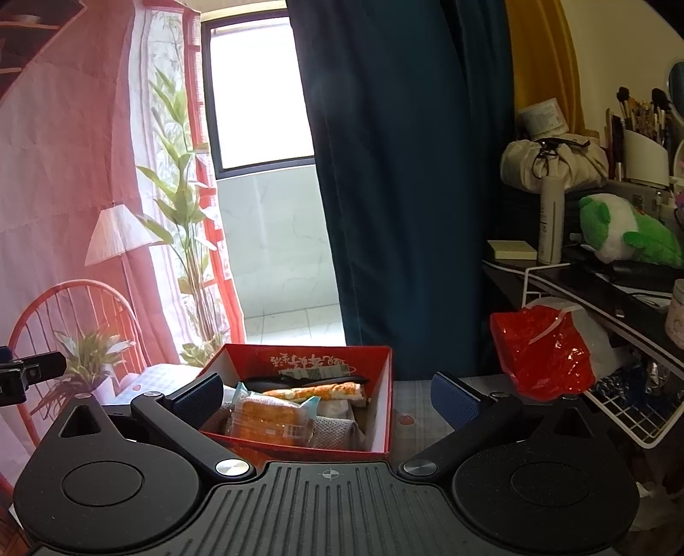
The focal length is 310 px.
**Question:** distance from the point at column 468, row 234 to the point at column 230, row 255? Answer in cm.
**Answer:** 188.6 cm

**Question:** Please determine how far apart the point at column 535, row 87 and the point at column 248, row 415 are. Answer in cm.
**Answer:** It comes to 92.8 cm.

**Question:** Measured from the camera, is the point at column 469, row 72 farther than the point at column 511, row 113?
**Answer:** No

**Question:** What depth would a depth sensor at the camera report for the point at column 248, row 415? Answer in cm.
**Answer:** Depth: 38.6 cm.

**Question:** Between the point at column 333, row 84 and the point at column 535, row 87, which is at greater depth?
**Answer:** Probably the point at column 535, row 87.

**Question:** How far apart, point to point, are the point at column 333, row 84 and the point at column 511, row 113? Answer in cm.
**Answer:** About 42.5 cm.

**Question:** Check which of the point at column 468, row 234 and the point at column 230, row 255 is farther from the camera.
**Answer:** My answer is the point at column 230, row 255.

